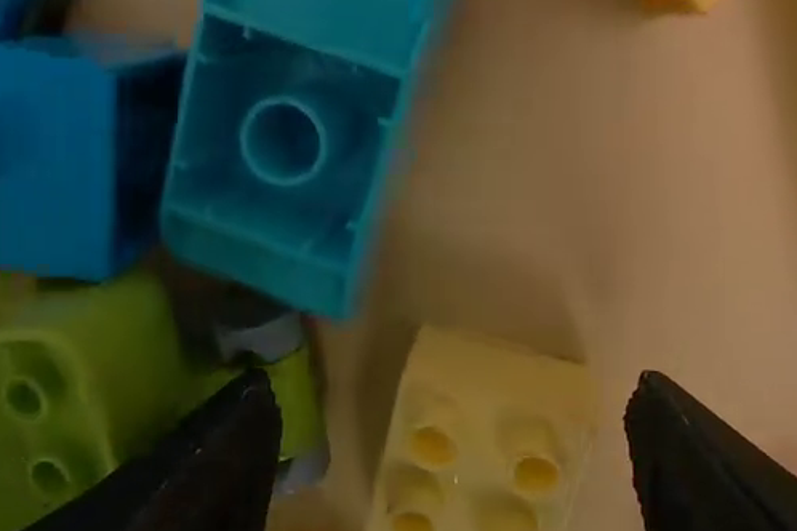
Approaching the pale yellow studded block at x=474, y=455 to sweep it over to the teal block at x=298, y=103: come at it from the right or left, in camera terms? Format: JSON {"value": "right"}
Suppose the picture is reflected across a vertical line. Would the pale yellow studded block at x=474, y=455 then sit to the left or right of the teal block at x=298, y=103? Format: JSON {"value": "left"}
